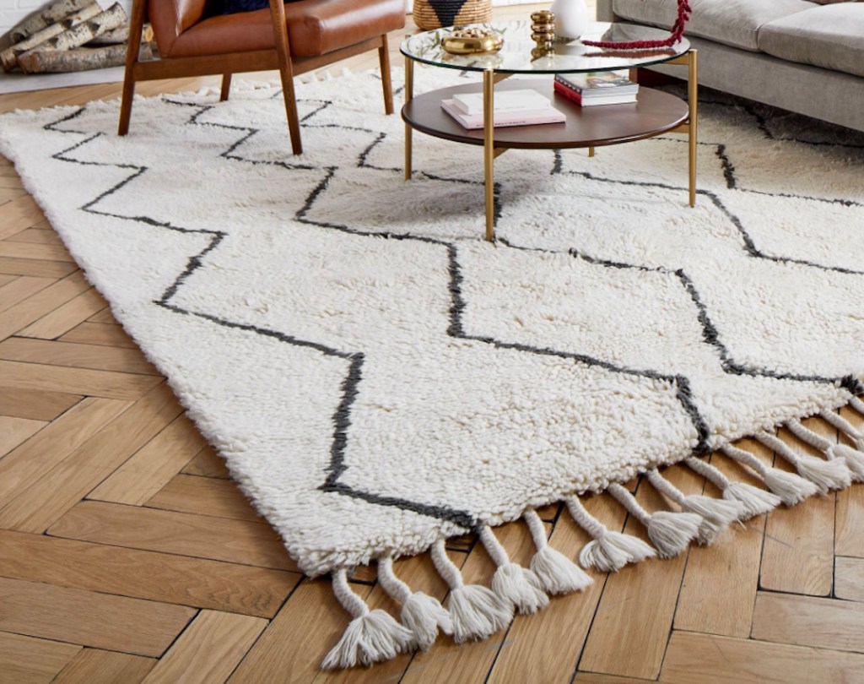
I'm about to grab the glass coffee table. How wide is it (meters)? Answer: 0.70
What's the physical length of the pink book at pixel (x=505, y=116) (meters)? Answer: 0.30
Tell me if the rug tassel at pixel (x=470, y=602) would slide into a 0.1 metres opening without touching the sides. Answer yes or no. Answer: Yes
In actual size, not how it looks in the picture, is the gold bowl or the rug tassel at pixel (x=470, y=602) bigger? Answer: rug tassel
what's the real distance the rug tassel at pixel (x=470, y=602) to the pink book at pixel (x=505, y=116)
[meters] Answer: 1.46
